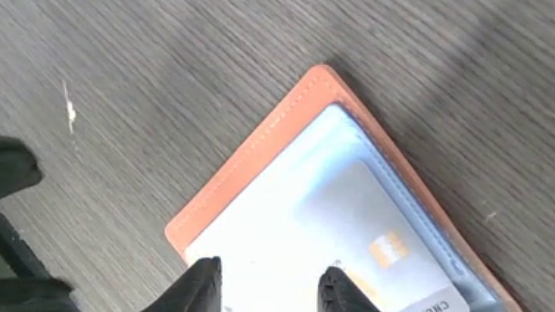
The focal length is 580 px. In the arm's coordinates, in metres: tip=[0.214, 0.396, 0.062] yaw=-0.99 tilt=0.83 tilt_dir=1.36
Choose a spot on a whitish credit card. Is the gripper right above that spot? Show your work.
Whitish credit card: at (352, 227)
Where the gripper would land: (338, 236)
Gap right in the image ≈ 0.005 m
Gap up in the image ≈ 0.004 m
Image right, in the arm's axes = (cos(yaw), sin(yaw)) = (cos(-0.99), sin(-0.99)) = (0.549, -0.836)
Image up, in the arm's axes = (-sin(yaw), cos(yaw)) = (0.836, 0.549)
Move = gap right × image right + gap up × image up = 0.005 × (0.549, -0.836) + 0.004 × (0.836, 0.549) = (0.006, -0.002) m
Goal = tip + move = (0.214, 0.396) + (0.006, -0.002) = (0.220, 0.394) m
Length of the move = √(0.006² + (-0.002)²) = 0.006 m
Lined up (within 0.02 m)? 0.006 < 0.02, so yes
